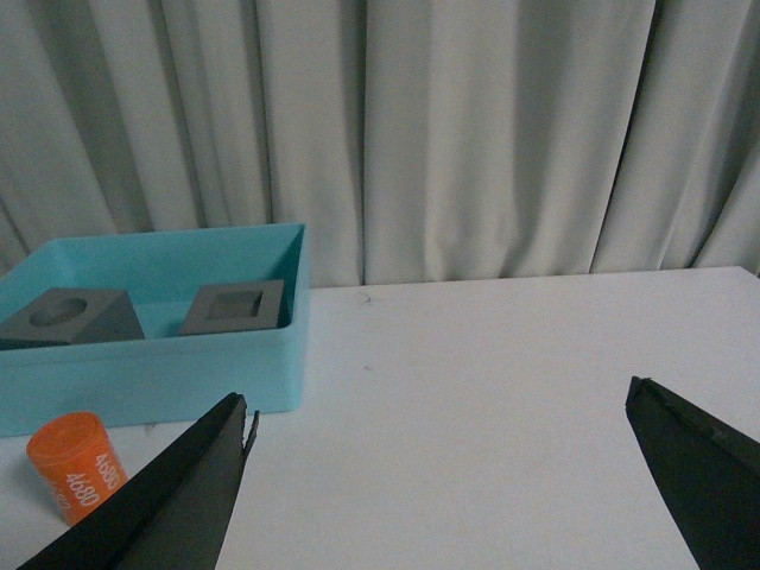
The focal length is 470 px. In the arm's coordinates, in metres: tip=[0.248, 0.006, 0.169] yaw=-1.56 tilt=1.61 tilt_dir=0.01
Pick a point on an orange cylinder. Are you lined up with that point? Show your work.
Orange cylinder: at (77, 467)
Where the gripper would land if lowered vertically: below the picture
Offset right in the picture ≈ -0.226 m
Offset up in the picture ≈ 0.154 m
Picture right, in the arm's axes = (cos(yaw), sin(yaw)) = (cos(-1.56), sin(-1.56)) = (0.011, -1.000)
Picture up, in the arm's axes = (-sin(yaw), cos(yaw)) = (1.000, 0.011)
Move = offset right × picture right + offset up × picture up = -0.226 × (0.011, -1.000) + 0.154 × (1.000, 0.011) = (0.152, 0.228) m
Target = tip + move = (0.248, 0.006) + (0.152, 0.228) = (0.400, 0.234) m
Distance to move = √(0.152² + 0.228²) = 0.274 m
Lined up (within 0.02 m)? 0.274 ≥ 0.02, so no
